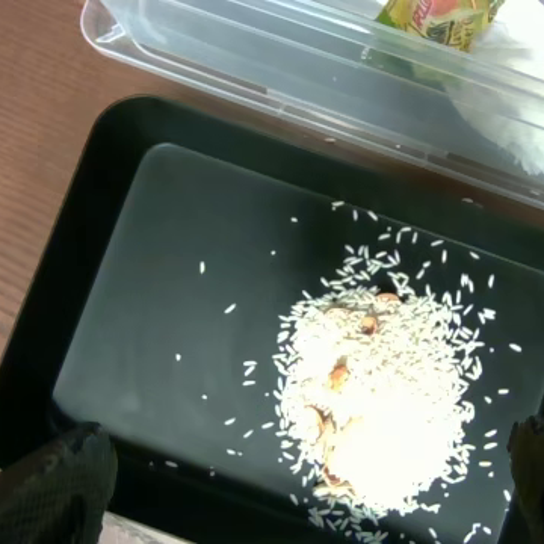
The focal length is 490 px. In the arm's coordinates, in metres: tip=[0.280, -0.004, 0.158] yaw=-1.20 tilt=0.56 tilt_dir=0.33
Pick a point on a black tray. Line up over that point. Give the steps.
Black tray: at (207, 198)
Where the gripper would land: (296, 369)
Gap right in the image: about -0.049 m
Gap up in the image: about 0.091 m
Image right, in the arm's axes = (cos(yaw), sin(yaw)) = (cos(-1.20), sin(-1.20)) = (0.362, -0.932)
Image up, in the arm's axes = (-sin(yaw), cos(yaw)) = (0.932, 0.362)
Move = gap right * image right + gap up * image up = -0.049 * (0.362, -0.932) + 0.091 * (0.932, 0.362) = (0.067, 0.079) m
Target = tip + move = (0.280, -0.004) + (0.067, 0.079) = (0.347, 0.075) m
Distance to move = sqrt(0.067^2 + 0.079^2) = 0.104 m
Lined up already (within 0.02 m)? 0.104 >= 0.02, so no
